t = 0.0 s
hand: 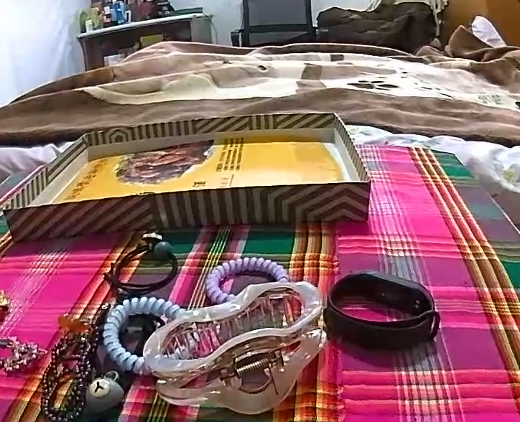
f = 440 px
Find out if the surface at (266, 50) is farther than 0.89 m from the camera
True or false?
true
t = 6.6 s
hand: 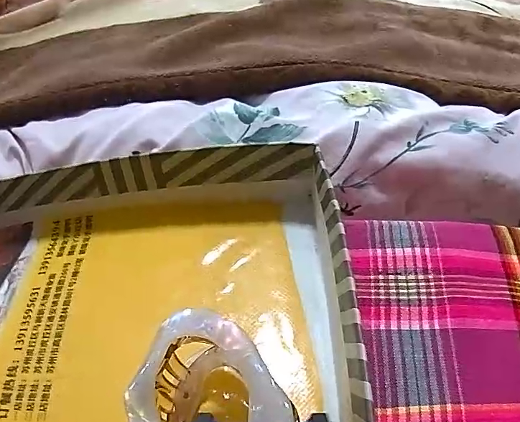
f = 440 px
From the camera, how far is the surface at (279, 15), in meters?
I'd say 0.57 m.
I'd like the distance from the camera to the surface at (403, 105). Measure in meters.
Around 0.38 m.
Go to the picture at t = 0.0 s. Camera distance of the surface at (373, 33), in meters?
It's about 2.30 m away.
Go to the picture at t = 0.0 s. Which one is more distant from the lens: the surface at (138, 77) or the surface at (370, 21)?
My answer is the surface at (370, 21).
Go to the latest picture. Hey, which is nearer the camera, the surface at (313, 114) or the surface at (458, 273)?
The surface at (458, 273) is nearer the lens.
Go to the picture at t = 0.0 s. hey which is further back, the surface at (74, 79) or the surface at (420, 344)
The surface at (74, 79) is deeper.
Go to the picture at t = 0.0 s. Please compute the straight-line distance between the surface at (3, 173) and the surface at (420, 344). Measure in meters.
I get 0.80 m.
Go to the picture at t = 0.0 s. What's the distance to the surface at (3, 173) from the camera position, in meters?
I'd estimate 0.75 m.
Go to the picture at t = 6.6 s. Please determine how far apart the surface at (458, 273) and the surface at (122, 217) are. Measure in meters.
Roughly 0.16 m.
